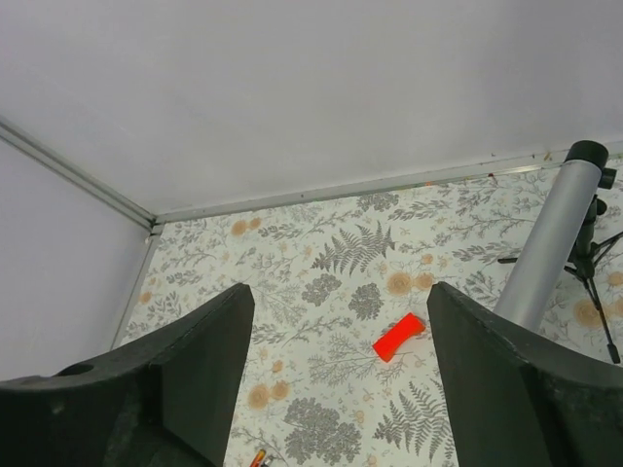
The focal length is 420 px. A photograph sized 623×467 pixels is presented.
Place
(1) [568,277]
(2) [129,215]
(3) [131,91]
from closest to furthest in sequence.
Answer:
1. (1) [568,277]
2. (3) [131,91]
3. (2) [129,215]

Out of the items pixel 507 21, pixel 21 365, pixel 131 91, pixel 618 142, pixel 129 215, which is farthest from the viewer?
pixel 129 215

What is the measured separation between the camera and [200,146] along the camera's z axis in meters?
0.791

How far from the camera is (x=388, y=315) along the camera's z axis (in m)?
0.636

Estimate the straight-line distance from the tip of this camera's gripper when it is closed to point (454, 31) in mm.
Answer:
472

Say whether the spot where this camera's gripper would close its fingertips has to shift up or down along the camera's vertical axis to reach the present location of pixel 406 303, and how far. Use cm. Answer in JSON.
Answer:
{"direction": "down", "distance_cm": 8.6}

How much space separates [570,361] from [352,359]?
582 mm

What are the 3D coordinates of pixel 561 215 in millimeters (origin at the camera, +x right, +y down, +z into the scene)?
(198, -14, 318)

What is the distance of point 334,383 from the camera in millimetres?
625

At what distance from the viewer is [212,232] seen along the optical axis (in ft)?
3.066

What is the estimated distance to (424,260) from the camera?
2.139 feet

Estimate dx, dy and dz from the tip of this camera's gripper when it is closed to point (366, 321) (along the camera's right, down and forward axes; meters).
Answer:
(0.076, 0.117, 0.501)

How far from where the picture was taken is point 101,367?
79 mm

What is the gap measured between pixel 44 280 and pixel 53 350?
0.144m

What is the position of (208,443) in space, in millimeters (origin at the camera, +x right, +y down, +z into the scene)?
(-25, 51, 104)

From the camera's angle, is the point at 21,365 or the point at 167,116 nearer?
the point at 167,116

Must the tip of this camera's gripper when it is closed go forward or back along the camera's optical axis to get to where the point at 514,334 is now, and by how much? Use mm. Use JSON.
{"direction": "back", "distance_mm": 58}

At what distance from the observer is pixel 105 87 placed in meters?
0.698

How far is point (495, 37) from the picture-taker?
0.498m

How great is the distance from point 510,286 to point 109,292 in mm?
928

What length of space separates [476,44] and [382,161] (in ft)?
0.881

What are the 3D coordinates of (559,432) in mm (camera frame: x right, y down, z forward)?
(36, 29, 58)

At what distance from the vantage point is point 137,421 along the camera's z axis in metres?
0.070

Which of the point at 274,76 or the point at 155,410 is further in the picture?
the point at 274,76

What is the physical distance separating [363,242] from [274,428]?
1.077ft

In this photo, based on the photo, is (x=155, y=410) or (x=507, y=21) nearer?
(x=155, y=410)

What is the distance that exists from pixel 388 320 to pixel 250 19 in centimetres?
45.7
